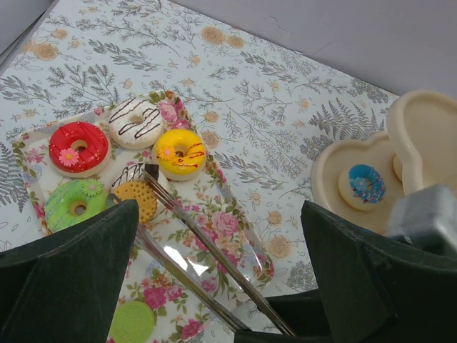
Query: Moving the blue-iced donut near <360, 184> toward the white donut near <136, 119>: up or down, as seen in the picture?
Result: up
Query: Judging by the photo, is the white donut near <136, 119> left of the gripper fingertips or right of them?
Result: left
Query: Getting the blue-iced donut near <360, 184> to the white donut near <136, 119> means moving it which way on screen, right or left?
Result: left
